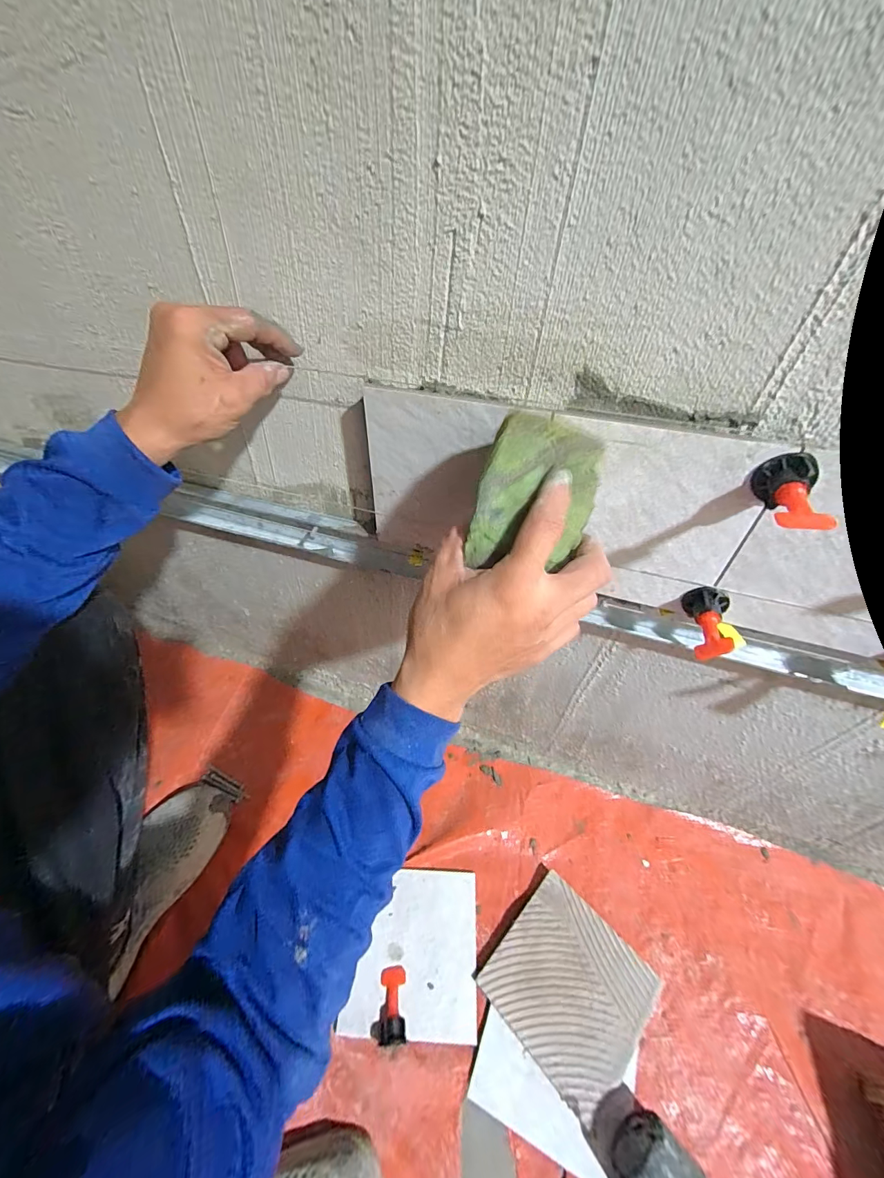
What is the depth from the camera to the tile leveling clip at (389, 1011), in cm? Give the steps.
Opposite edges: (388, 966), (388, 1047)
Physical span across the line of sight ≈ 8.7 cm
Apparent span = 1047 − 966 = 81 px
Focal length ≈ 400 px
Distance from the camera = focal length × physical span ÷ apparent span = 400 × 8.7 ÷ 81 = 43.0 cm
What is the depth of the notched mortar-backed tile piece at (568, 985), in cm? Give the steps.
Opposite edges: (502, 937), (631, 1065)
Physical span across the line of sight ≈ 20.0 cm
Apparent span = √((631 − 502)² + (1065 − 937)²) = 182 px
Distance from the camera = focal length × physical span ÷ apparent span = 400 × 20.0 ÷ 182 = 44.0 cm
